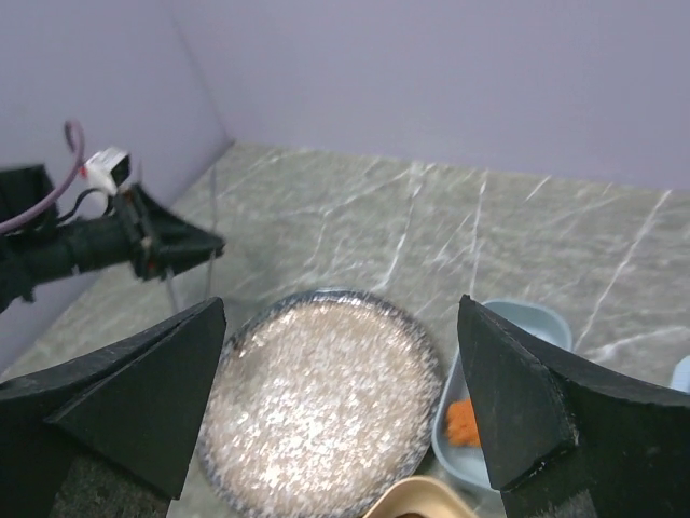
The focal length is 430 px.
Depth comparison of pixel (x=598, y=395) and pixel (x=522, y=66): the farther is pixel (x=522, y=66).
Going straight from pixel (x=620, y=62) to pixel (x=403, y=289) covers 36.9 cm.
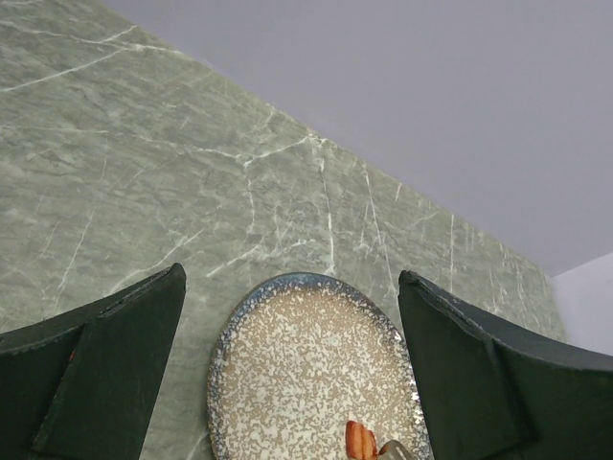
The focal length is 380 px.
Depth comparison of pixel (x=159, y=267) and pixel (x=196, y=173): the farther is pixel (x=196, y=173).
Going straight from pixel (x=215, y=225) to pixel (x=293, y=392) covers 20.0 cm.
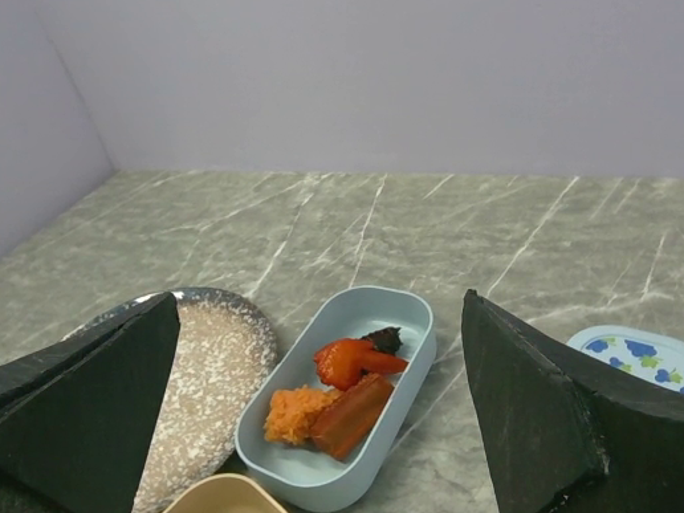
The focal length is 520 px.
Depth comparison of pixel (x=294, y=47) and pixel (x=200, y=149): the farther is pixel (x=200, y=149).
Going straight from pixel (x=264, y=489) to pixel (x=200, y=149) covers 62.9 cm.
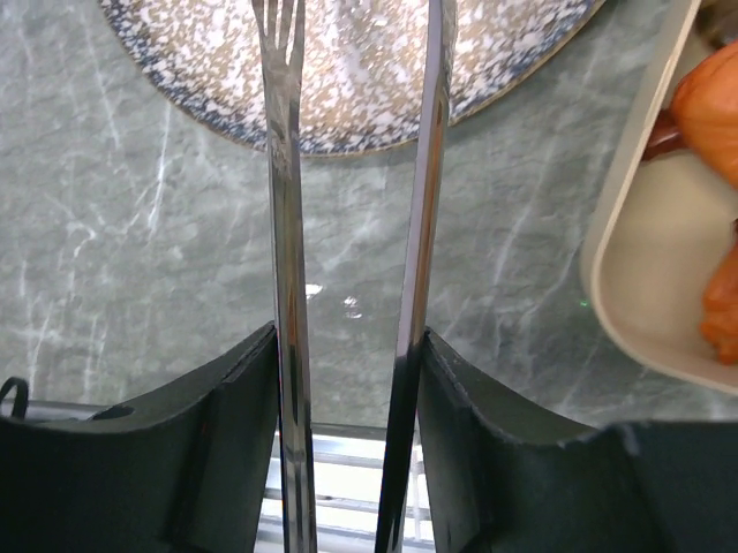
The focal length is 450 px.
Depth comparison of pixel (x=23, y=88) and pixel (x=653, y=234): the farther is pixel (x=23, y=88).
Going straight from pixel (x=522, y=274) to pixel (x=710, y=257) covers 7.6 cm.
